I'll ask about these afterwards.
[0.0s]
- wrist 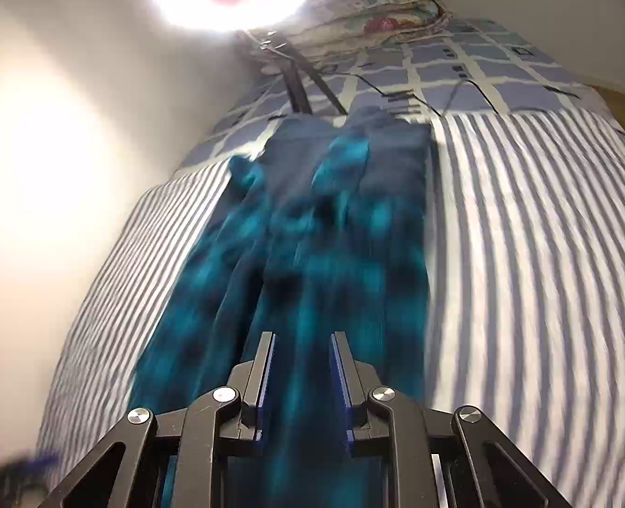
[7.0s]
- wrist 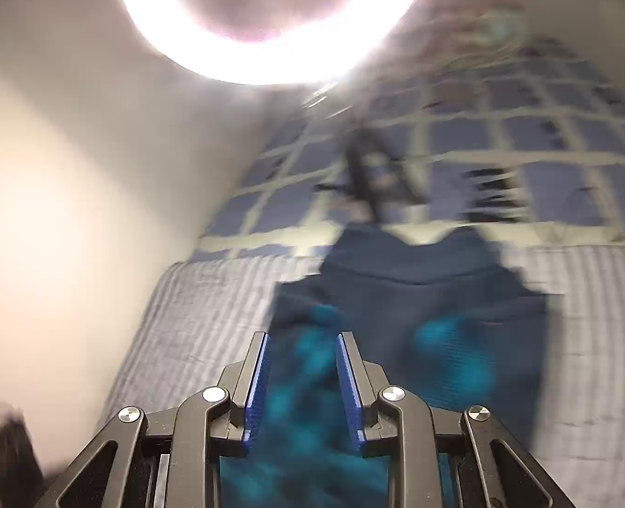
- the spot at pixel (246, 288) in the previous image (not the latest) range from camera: 24 centimetres.
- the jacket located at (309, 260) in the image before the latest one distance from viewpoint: 23 centimetres.
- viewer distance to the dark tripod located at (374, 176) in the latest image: 44 centimetres.
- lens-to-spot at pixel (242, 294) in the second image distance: 40 centimetres.
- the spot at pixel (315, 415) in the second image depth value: 22 centimetres.
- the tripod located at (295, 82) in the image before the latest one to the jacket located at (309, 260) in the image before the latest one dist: 31 centimetres.
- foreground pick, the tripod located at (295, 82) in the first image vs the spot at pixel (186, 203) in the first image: The tripod located at (295, 82) in the first image.
